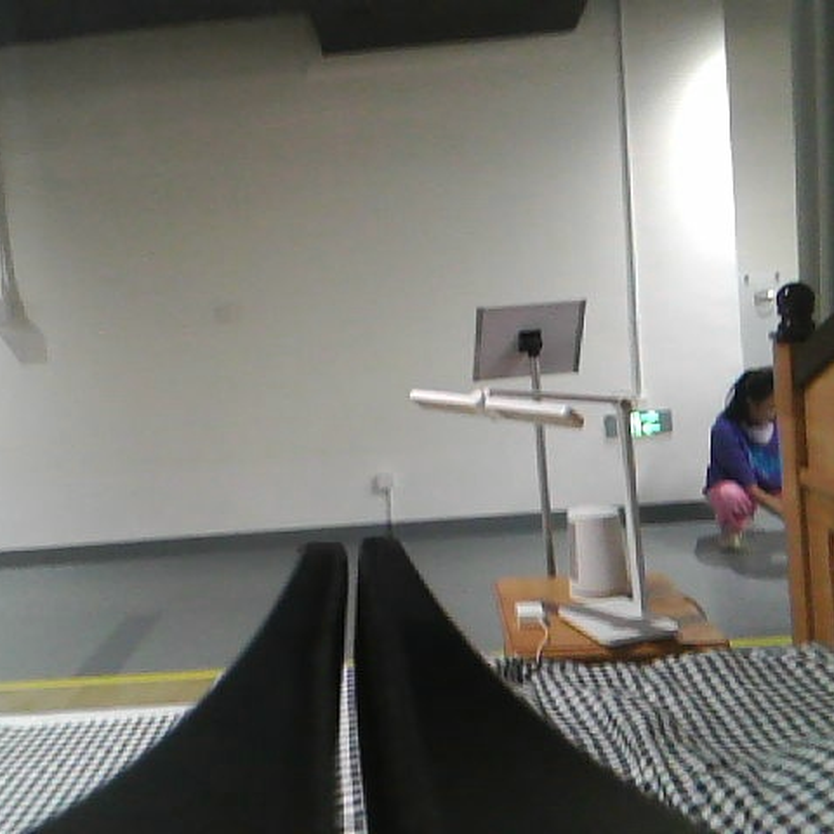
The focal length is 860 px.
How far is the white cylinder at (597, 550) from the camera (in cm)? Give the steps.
Actual size ≈ 19.4 cm
Endpoints: (596, 505), (600, 596)
Apparent size = √((600 - 596)² + (596 - 505)²) = 91 px
Depth = focal length × actual size / apparent size = 860 × 19.4 / 91 = 183.3 cm
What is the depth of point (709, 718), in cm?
120.0
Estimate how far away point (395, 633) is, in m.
0.09
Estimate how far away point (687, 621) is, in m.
1.70
